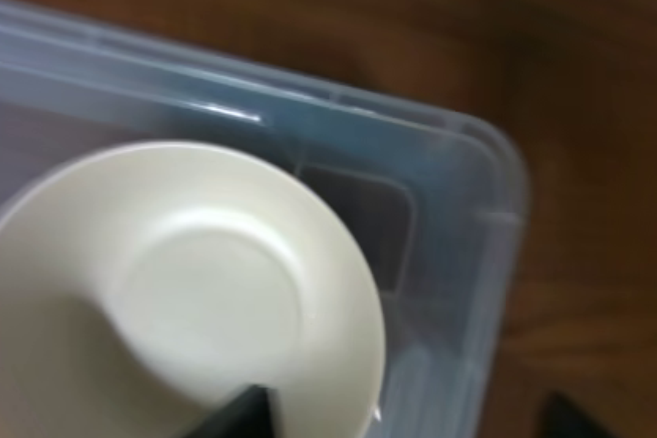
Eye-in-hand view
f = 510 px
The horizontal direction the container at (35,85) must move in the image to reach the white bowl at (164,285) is right.
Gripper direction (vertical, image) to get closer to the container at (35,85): up.
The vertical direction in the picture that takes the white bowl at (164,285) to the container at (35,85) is up.
